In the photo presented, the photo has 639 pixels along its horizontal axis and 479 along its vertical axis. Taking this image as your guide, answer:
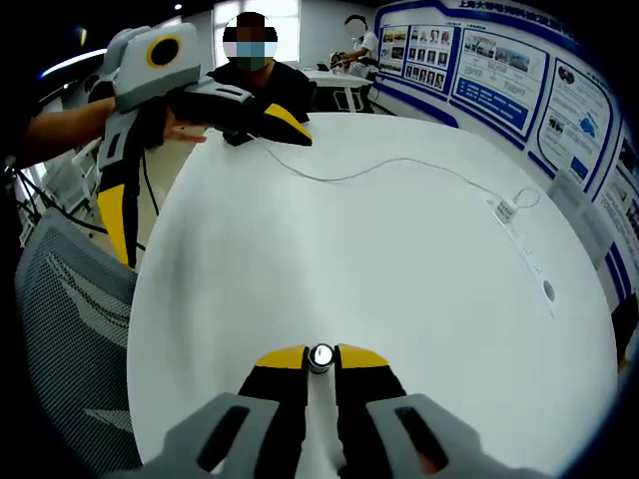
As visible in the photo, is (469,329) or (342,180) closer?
(469,329)

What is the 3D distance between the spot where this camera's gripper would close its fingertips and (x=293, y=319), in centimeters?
5.9

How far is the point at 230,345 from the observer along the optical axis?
0.16 meters

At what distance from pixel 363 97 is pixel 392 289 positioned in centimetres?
244.0

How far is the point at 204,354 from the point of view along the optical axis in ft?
0.48

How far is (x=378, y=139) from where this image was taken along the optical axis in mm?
438

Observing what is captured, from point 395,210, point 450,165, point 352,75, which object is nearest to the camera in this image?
point 395,210

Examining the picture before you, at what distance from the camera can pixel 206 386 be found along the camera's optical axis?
0.13m

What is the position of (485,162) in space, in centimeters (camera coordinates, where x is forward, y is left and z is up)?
(46.2, -49.7, 26.0)

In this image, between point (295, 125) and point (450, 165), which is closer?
point (295, 125)

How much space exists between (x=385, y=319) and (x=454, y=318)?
79 millimetres

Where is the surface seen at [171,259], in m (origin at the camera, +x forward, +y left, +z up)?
(0.206, 0.183, -0.016)

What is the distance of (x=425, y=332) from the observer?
170 mm

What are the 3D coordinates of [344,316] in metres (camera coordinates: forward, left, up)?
(0.180, -0.019, -0.062)

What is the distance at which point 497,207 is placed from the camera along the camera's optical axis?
28.6 centimetres

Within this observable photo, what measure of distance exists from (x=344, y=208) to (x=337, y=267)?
94 millimetres

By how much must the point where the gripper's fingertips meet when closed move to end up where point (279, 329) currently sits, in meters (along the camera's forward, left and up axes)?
(0.044, 0.042, -0.010)

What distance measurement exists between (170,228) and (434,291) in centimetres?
34.3

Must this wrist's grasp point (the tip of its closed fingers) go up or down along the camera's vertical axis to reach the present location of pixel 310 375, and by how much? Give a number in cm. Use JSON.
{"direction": "down", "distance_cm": 4.1}

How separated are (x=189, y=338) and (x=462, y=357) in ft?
0.86

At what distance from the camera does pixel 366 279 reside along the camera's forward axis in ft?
0.67

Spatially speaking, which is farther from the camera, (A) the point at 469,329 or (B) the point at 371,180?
(B) the point at 371,180

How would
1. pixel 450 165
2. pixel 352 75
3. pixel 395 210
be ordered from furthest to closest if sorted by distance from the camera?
pixel 352 75 → pixel 450 165 → pixel 395 210

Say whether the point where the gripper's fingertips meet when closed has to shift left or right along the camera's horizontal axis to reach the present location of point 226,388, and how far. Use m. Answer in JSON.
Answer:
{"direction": "left", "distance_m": 0.084}

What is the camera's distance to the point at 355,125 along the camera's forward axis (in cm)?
49.2

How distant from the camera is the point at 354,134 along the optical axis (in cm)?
44.7

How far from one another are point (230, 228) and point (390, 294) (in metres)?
0.20
